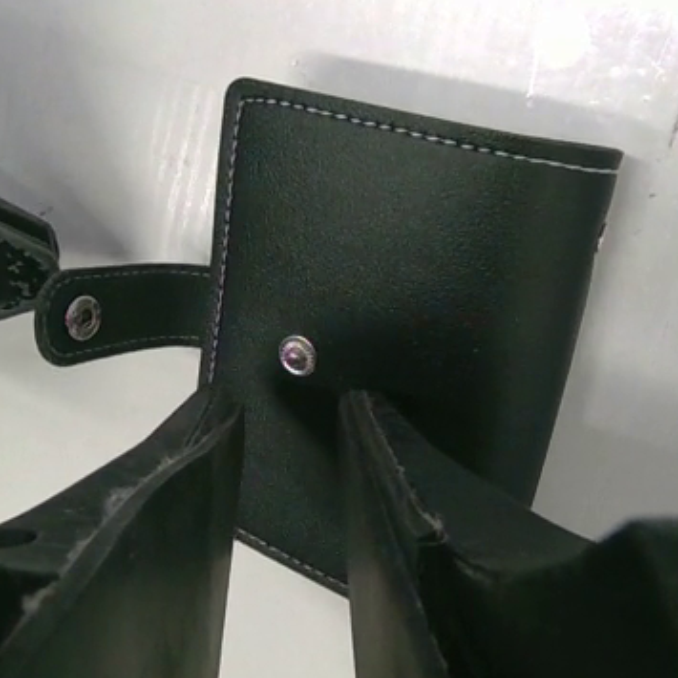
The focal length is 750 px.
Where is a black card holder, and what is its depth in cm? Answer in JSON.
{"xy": [423, 247], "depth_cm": 14.1}
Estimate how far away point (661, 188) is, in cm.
13.6
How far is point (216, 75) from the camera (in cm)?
17.5
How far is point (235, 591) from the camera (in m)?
0.208
